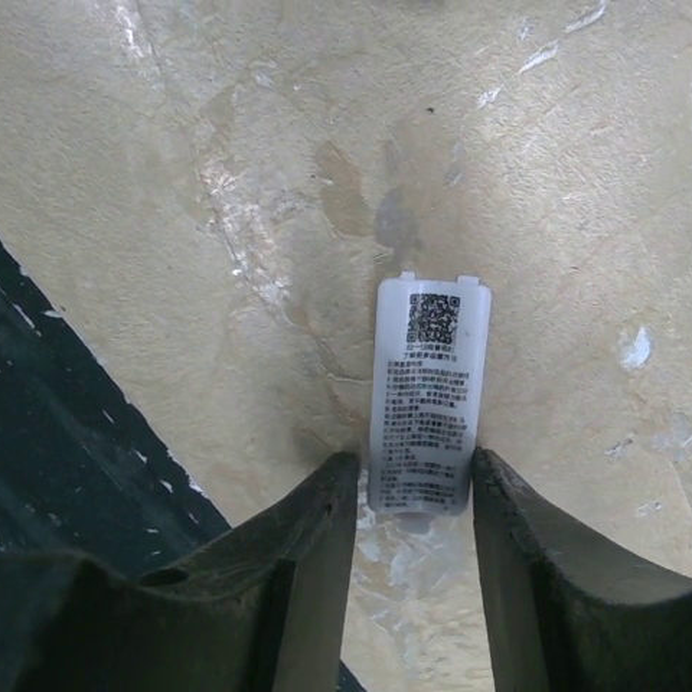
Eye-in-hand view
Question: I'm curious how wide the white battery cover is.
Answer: About 2.4 centimetres

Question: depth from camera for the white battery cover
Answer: About 13.8 centimetres

